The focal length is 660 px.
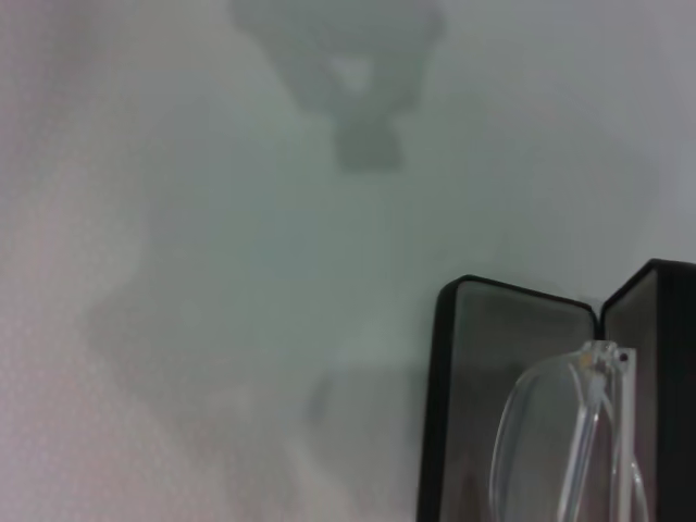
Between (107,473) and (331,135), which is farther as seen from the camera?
(331,135)

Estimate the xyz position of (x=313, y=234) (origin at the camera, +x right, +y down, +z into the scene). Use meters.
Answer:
(-0.016, -0.011, 0.256)

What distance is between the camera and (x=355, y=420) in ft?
0.798

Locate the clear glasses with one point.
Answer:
(550, 435)

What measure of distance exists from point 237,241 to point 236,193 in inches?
0.76

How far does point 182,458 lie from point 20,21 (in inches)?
6.43

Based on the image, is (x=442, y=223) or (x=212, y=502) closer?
(x=212, y=502)

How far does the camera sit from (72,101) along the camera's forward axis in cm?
23.5

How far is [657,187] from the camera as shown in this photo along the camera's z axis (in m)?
0.329

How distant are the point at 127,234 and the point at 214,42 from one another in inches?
3.40

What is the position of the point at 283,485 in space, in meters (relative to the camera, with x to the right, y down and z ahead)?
(-0.025, 0.077, 0.228)

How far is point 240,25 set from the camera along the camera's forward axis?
268mm

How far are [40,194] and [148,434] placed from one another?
0.289ft

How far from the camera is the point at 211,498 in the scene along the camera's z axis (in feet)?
0.718

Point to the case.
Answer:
[435,381]

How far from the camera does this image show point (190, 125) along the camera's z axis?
249 mm

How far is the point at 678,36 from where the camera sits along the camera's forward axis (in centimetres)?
36.5

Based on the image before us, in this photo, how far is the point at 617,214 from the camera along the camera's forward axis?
31.5cm
